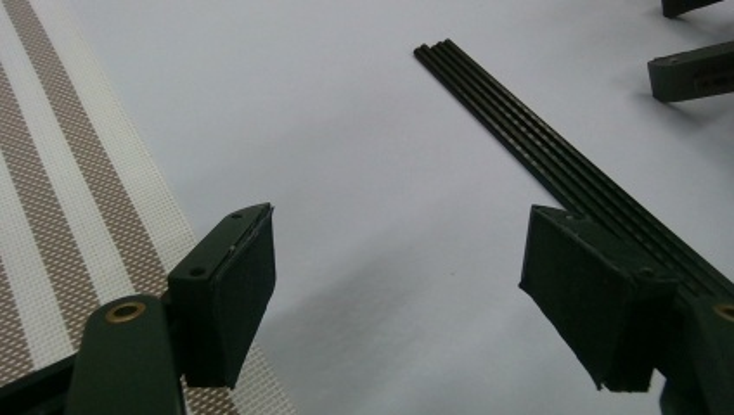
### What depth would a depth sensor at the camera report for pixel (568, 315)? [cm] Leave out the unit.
8.2

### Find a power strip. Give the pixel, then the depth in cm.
Not in frame.

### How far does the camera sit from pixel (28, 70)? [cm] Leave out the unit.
17.7

